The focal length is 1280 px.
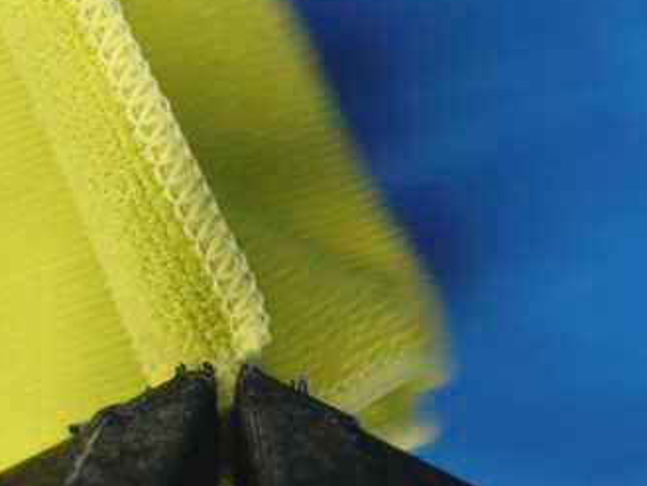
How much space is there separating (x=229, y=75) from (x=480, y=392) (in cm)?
7.2

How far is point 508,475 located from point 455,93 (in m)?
0.071

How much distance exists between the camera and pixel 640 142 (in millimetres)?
244

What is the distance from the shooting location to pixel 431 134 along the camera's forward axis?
239 millimetres

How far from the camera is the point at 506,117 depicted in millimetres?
241

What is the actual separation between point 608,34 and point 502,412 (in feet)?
0.241

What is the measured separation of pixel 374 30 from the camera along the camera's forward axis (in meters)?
0.241

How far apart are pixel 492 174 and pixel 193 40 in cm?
6.0

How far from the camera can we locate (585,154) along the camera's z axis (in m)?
0.242

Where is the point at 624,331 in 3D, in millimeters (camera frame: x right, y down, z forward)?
(55, 16, 237)

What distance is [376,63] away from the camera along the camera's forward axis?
24.0cm

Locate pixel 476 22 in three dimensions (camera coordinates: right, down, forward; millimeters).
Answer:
(28, -41, 244)

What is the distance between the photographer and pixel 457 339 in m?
0.234

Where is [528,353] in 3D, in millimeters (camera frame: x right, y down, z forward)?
(37, 20, 235)

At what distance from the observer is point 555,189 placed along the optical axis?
24.0cm

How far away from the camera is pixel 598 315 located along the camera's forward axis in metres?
0.237

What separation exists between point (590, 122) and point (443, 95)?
2.8 cm
